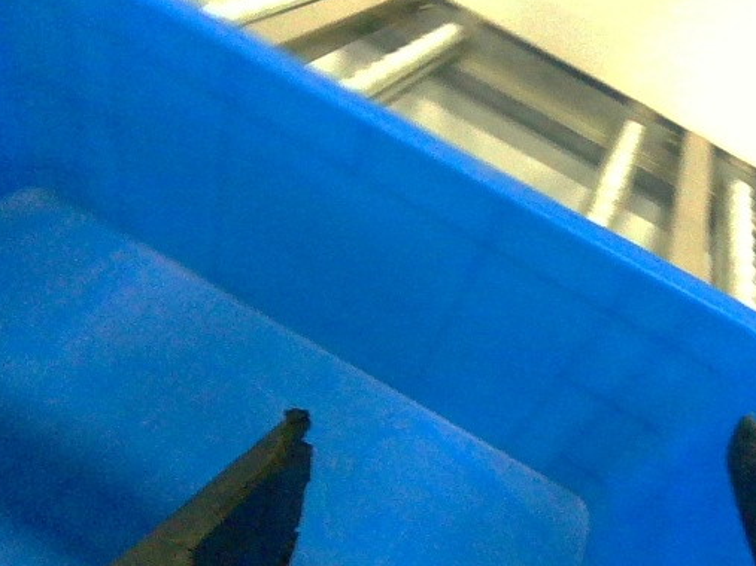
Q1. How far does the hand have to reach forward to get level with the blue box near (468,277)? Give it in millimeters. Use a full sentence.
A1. The fingertips would draw level with the blue box near (468,277) after a forward move of 170 mm.

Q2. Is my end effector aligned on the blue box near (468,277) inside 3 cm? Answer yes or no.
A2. No

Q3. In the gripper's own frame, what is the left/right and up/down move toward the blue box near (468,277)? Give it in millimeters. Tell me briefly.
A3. Go 9 mm left and 59 mm down.

